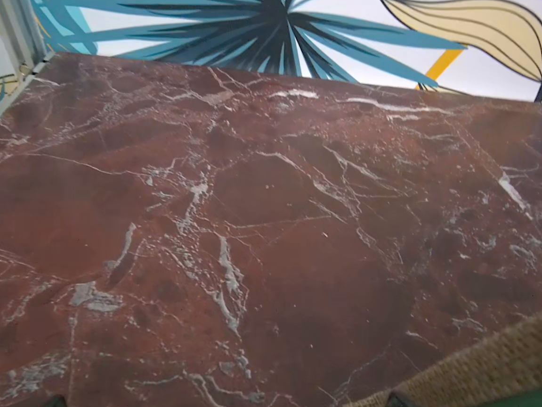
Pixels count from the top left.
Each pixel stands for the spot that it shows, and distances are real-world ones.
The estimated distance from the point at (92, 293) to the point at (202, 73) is 27 centimetres.
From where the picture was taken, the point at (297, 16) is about 39 centimetres away.
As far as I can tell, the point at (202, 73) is 37 centimetres from the camera.
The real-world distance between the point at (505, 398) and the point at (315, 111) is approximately 29 centimetres.
